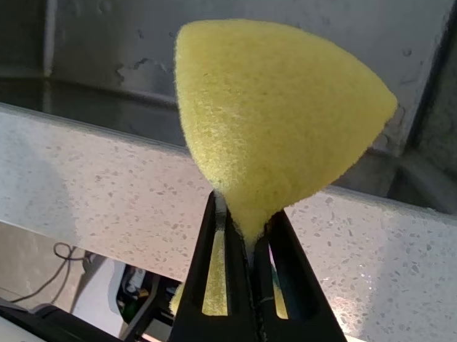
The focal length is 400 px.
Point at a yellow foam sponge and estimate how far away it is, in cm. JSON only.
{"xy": [286, 106], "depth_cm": 10.2}
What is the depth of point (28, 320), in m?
0.44
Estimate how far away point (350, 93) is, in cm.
10.9
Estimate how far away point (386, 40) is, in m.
0.43
